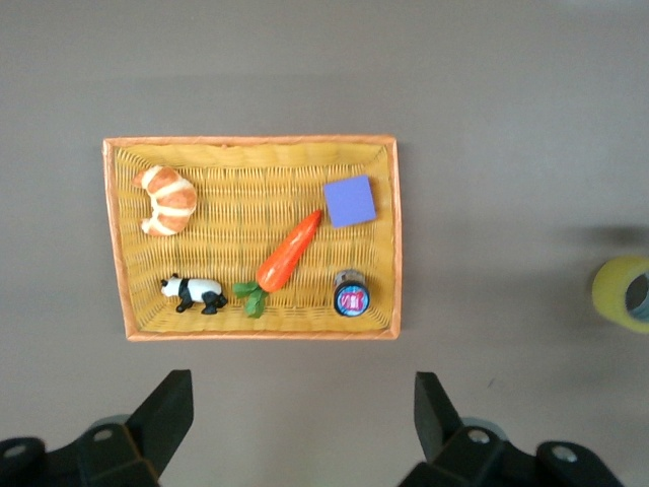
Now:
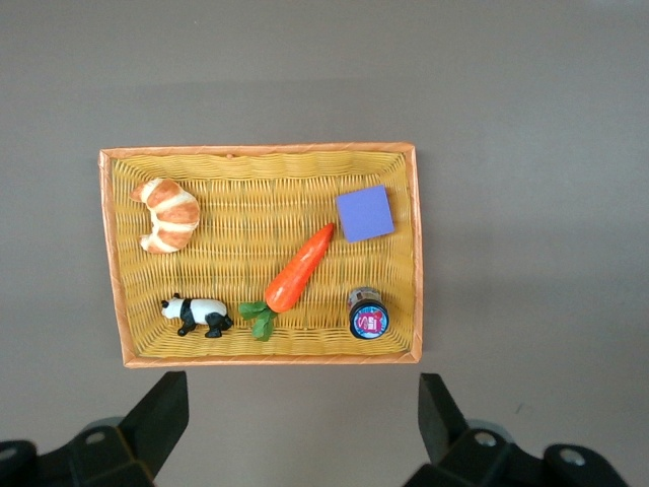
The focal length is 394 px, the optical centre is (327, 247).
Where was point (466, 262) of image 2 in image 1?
[444, 247]
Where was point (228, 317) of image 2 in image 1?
[223, 295]
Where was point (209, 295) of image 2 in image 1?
[205, 275]
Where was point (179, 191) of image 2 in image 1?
[178, 178]
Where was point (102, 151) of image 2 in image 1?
[106, 140]
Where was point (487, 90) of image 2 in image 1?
[466, 87]
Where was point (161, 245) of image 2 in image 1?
[161, 228]
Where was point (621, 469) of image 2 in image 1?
[581, 437]
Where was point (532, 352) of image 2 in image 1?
[504, 331]
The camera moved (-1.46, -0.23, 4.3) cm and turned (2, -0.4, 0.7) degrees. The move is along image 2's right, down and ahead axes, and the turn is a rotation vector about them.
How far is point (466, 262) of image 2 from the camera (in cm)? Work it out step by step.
Same point in image 1: (444, 247)
Lens distortion: small
With the camera's turn undone = (444, 247) rotated by (-2, 0.4, -0.7) degrees = (447, 259)
Shift in x = 447 - 466 = -19 px
Pixels from centre = 447 - 327 = 120 px
Depth = (focal length * move right - pixels from centre * move ahead) / shift = (394 * (-1.46) - 120 * 4.3) / (-19) = (-575.24 - 516) / (-19) = -1091.24 / (-19) = 57.4 cm
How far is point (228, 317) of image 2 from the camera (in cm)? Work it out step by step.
Same point in image 1: (223, 295)
Lens distortion: small
With the camera's turn undone = (223, 295) rotated by (-2, 0.4, -0.7) degrees = (226, 310)
Shift in y = 310 - 317 = -7 px, too small to triangulate
Estimated depth ≈ 55.1 cm
